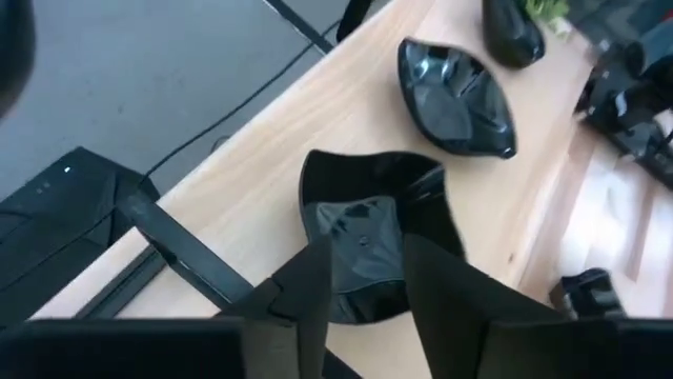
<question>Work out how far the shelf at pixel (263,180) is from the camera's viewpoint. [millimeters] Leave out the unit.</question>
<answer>201</answer>
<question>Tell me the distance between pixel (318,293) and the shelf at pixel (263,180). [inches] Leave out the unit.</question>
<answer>5.3</answer>
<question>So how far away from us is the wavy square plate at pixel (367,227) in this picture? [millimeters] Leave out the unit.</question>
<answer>195</answer>
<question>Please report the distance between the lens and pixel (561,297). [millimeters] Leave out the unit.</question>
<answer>407</answer>
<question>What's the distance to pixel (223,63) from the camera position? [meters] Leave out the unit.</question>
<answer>1.241</answer>
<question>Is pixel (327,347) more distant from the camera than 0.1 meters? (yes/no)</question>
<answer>Yes.</answer>
